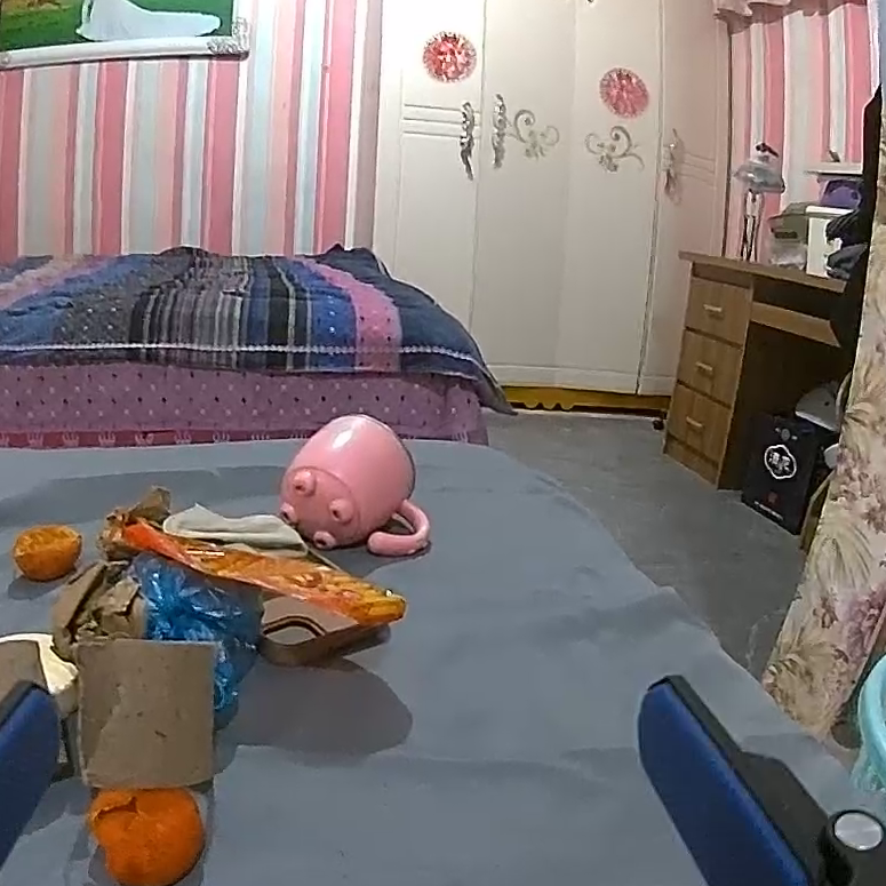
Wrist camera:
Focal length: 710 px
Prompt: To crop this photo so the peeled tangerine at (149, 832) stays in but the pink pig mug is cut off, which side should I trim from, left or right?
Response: right

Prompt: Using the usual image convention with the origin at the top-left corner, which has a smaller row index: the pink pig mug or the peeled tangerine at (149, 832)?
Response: the pink pig mug

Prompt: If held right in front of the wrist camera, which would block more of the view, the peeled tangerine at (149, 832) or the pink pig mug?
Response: the pink pig mug

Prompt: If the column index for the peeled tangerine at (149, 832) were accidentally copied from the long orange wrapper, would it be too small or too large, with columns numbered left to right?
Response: too large

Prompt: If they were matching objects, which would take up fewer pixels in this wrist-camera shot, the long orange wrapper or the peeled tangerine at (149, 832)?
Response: the long orange wrapper

